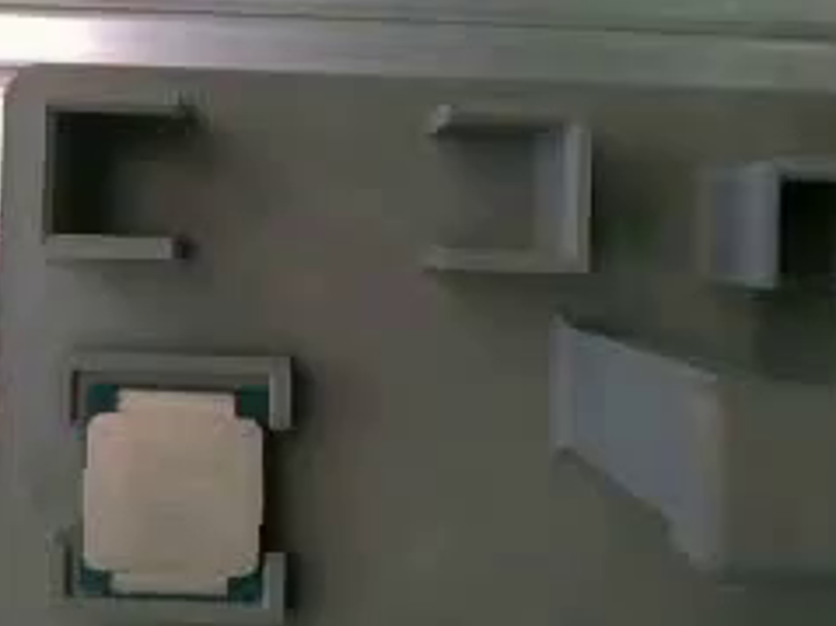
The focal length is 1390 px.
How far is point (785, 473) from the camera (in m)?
0.211
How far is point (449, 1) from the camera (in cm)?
36.1
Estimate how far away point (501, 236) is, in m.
0.352
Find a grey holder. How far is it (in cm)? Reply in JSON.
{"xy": [753, 466], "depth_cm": 21.1}
